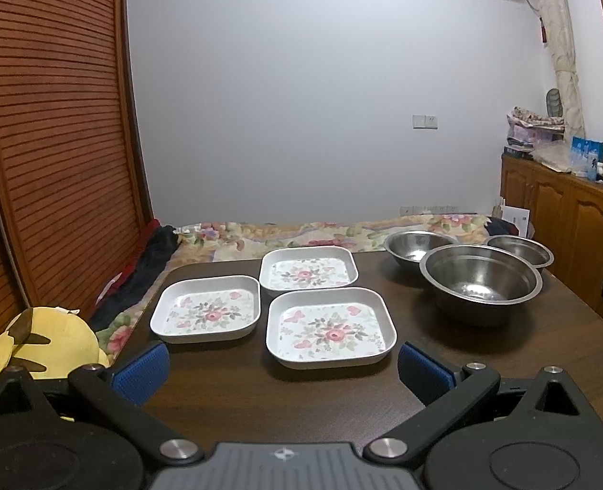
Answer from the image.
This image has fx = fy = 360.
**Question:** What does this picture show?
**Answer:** A robot gripper faces a dark wooden table holding floral trays and metal bowls, with a floral-covered surface and a plain wall behind it.

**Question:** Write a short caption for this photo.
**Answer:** Floral trays and metal bowls set out on a dark table in a home.

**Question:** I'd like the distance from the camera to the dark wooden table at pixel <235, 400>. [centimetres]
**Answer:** 32.2 cm.

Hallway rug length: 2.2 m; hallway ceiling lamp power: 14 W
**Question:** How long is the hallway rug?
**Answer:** 2.2 m

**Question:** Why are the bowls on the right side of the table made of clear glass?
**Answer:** They aren't glass; they're shiny metal.

